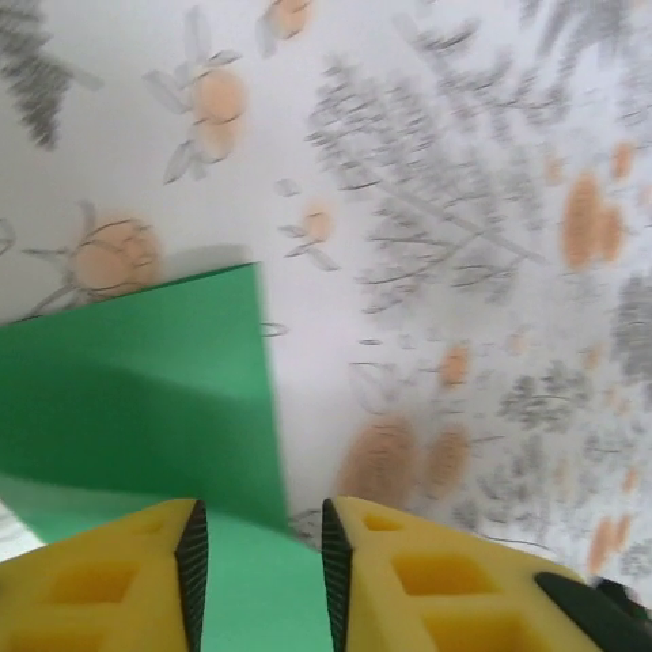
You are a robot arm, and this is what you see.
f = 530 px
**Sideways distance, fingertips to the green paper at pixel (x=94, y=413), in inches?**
1.4 left

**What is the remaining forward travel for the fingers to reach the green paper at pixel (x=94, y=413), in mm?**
23

